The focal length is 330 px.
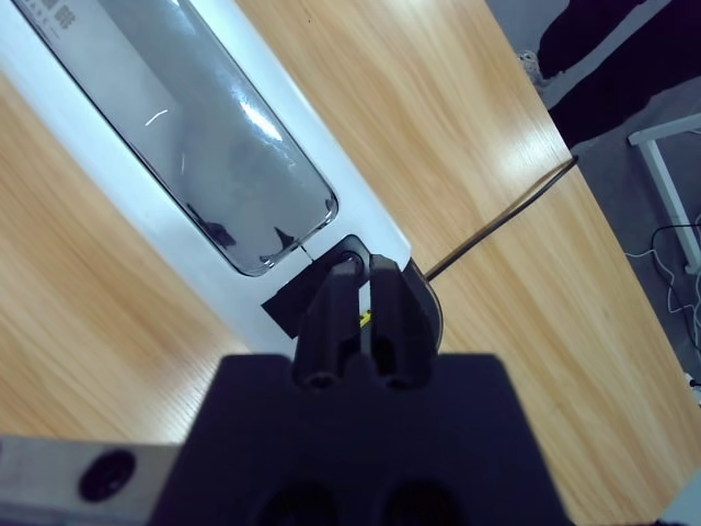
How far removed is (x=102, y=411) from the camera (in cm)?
30.9

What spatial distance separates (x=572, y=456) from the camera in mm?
465

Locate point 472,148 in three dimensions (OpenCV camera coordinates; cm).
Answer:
(13.3, -15.4, 38.4)

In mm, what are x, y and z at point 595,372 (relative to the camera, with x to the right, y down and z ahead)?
(336, 133, 462)

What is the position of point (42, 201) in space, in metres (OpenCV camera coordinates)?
(-0.284, -0.070, 0.284)

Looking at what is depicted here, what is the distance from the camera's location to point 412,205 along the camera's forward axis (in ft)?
1.218

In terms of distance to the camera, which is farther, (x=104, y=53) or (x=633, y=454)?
(x=633, y=454)

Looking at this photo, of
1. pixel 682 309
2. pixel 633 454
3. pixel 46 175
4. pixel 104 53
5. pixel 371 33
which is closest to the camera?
pixel 104 53

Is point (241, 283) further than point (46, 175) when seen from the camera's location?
No

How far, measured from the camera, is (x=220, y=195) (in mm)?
125

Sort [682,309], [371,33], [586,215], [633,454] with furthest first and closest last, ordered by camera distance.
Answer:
[682,309]
[633,454]
[586,215]
[371,33]

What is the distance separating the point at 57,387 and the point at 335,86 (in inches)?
15.75

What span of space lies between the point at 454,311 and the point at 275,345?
30.1 cm

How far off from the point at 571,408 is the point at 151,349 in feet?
1.747

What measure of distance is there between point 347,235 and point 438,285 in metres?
0.271

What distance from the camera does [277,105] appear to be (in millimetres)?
130

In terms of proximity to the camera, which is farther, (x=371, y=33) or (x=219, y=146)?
(x=371, y=33)

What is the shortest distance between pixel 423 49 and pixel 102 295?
0.415 metres

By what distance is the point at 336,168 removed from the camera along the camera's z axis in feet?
0.450

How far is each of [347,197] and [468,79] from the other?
0.334 m

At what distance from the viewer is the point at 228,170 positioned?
12.5cm

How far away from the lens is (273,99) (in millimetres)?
129

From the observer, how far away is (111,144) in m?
0.118
